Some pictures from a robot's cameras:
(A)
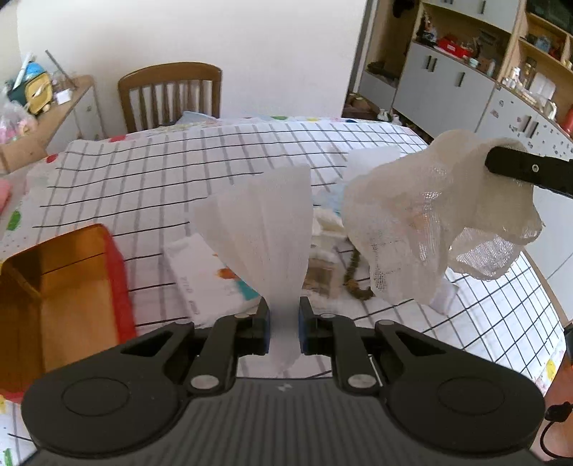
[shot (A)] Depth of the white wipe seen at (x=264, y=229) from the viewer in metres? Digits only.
0.141
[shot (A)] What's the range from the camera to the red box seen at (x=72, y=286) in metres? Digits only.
0.270
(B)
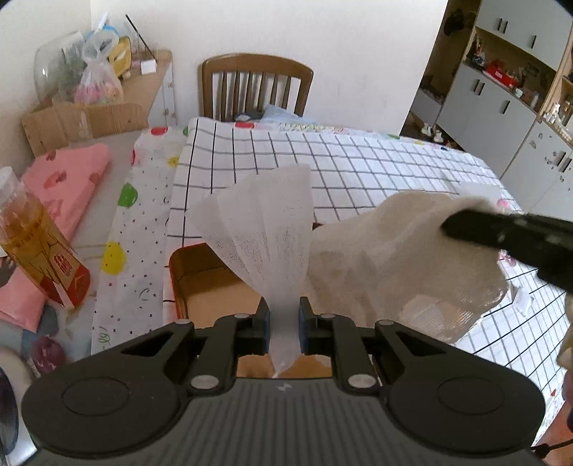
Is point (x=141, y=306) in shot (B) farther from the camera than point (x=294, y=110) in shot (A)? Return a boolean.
false
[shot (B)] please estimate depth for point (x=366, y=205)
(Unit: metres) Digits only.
0.446
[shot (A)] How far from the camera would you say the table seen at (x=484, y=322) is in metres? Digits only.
0.300
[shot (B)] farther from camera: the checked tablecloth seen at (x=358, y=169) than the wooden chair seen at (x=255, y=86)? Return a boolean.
false
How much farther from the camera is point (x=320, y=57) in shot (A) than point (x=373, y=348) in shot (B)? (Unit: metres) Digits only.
1.038
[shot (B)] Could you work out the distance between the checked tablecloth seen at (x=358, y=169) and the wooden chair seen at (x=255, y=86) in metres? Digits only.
0.791
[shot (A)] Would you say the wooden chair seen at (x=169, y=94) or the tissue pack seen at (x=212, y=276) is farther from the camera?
wooden chair
